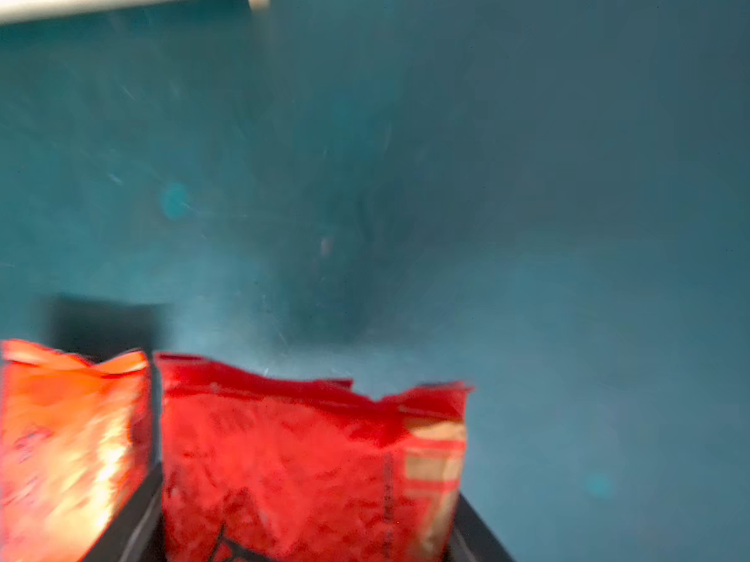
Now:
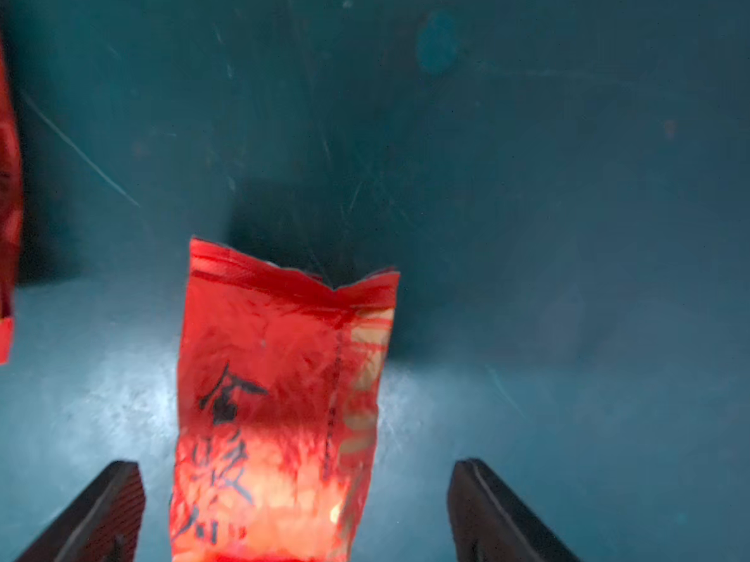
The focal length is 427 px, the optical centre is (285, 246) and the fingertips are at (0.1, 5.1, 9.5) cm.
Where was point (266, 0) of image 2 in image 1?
[66, 180]
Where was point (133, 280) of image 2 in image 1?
out of view
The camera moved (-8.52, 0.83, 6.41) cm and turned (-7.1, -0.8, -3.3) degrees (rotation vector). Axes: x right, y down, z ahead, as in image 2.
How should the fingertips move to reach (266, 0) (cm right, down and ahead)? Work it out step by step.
In image 1: (66, 180)
Lens distortion: small
Corrected for the turn = (66, 180) rotated by (7.1, 0.8, 3.3) degrees = (73, 112)
Disparity in x = 73 − 266 = -193 px
Pixels from centre = 73 − 285 = -212 px
Depth = (focal length × move right − pixels from centre × move ahead) ÷ disparity = (427 × (-8.52) − (-212) × 6.41) ÷ (-193) = (-3638.04 − (-1358.92)) ÷ (-193) = -2279.12 ÷ (-193) = 11.8 cm
Right of the camera ≈ -0.5 cm
Down from the camera ≈ -6.4 cm
From the fingertips = (right, down, depth) − fingertips = (-0.5, -6.4, 11.8) − (0.1, 5.1, 9.5) = (-0.6, -11.5, 2.3) cm
Is that point where the fingertips would close? no
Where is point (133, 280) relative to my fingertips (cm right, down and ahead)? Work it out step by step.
In image 1: out of view, so can't triangulate
Depth ≈ 13.2 cm
Right of the camera = (x − centre x) × depth ÷ focal length = (133 − 285) × 13.2 ÷ 427 = -4.7 cm
Down from the camera = (y − centre y) × depth ÷ focal length = (280 − 246) × 13.2 ÷ 427 = 1.1 cm
From the fingertips = (right, down, depth) − fingertips = (-4.7, 1.1, 13.2) − (0.1, 5.1, 9.5) = (-4.8, -4.0, 3.7) cm
Is that point where the fingertips would close? no
